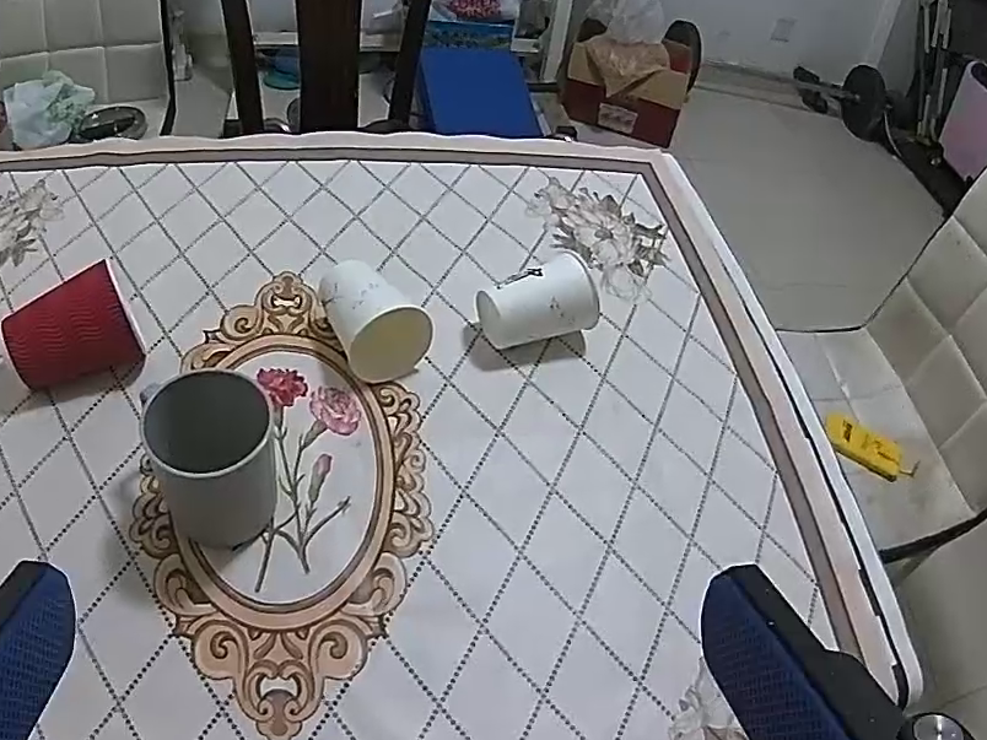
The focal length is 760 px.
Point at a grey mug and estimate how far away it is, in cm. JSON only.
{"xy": [210, 425], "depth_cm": 48.8}
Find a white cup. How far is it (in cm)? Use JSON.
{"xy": [381, 330], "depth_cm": 57.4}
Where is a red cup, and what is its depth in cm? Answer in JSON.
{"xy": [81, 330], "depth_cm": 55.0}
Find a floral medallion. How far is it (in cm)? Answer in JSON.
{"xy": [285, 612], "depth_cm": 47.4}
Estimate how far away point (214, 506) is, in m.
0.458
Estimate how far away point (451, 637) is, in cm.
46.9
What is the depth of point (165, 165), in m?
0.801
